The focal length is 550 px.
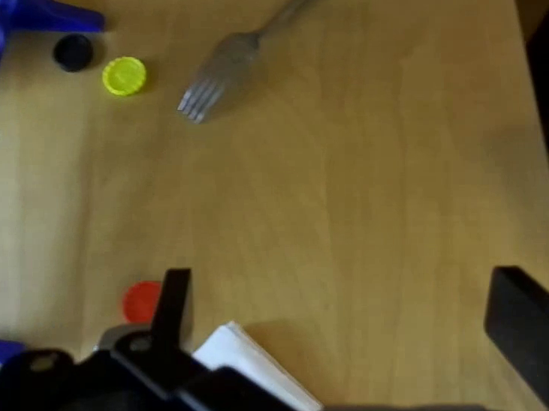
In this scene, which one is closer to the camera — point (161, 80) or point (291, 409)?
point (291, 409)

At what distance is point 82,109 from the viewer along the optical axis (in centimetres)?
42.6

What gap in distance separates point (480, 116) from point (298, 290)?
0.18 meters

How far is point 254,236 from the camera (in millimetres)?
379

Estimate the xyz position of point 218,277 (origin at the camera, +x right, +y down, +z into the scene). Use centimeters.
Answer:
(-3.8, 4.9, 37.0)

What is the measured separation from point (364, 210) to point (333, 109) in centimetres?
8.2

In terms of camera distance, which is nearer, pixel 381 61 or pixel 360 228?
pixel 360 228

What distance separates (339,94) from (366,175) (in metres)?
0.07

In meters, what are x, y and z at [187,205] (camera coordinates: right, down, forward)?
(-0.063, 0.000, 0.390)

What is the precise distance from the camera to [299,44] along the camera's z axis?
0.43m

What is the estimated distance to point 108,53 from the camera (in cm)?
44.3

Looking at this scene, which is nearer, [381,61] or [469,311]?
[469,311]

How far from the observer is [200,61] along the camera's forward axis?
0.43 meters

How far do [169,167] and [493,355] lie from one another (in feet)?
0.82

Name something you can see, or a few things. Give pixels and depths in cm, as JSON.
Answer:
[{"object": "red disc", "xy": [141, 301], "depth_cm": 36.5}, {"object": "bench", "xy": [379, 192], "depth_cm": 38.4}, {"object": "fork", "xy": [243, 43], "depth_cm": 41.4}]

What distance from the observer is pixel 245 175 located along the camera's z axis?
39.5 centimetres

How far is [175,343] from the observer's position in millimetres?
118

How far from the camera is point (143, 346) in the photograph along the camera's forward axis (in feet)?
0.37
